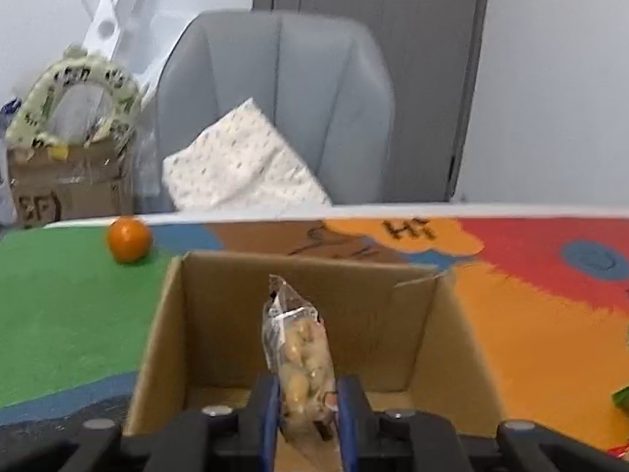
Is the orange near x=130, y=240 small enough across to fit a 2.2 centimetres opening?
No.
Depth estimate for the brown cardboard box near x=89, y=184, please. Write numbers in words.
One hundred sixty-six centimetres.
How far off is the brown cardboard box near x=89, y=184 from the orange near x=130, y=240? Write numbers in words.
One hundred thirty-three centimetres.
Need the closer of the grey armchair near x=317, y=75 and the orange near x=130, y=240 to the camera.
The orange.
